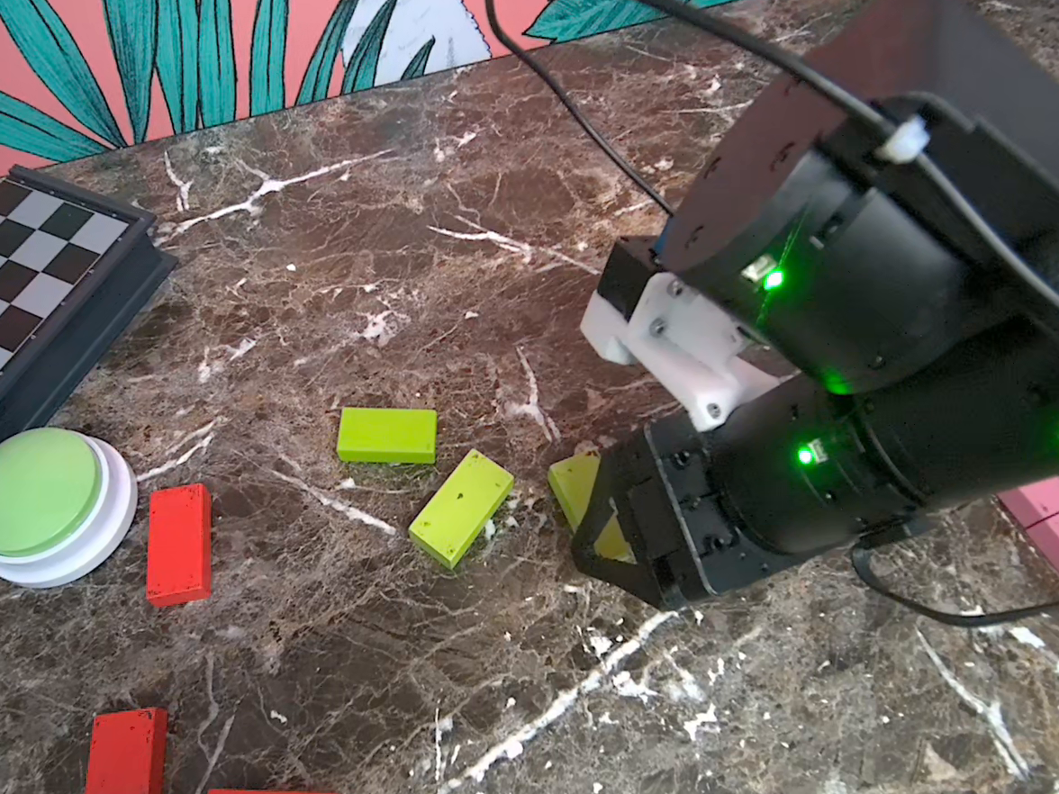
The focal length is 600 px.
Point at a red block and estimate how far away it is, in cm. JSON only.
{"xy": [180, 544], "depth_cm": 33.0}
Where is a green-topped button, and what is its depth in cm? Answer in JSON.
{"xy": [32, 491], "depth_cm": 32.4}
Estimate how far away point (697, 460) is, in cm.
23.1
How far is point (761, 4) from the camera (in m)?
0.568
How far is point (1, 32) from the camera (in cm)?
44.0
